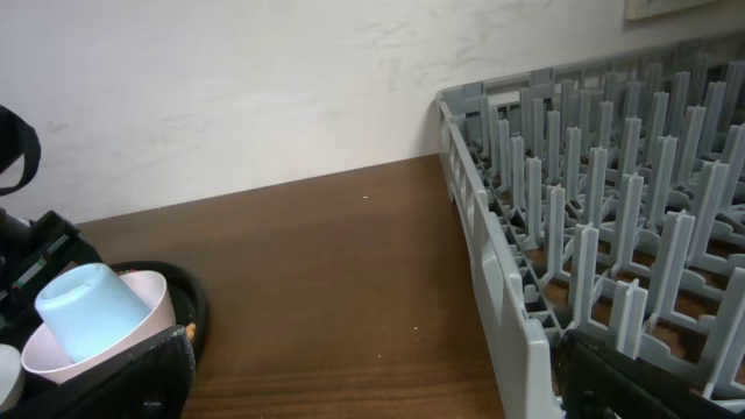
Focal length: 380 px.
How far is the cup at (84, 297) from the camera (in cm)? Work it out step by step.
True size ≈ 7.5 cm
Endpoints: (67, 273), (116, 342)
Apparent size = √((116 − 67)² + (342 − 273)²) = 85 px
Distance from the camera = focal length × true size / apparent size = 380 × 7.5 / 85 = 33.5 cm
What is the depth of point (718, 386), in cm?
22.1
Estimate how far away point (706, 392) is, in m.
0.221
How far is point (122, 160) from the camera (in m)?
0.632
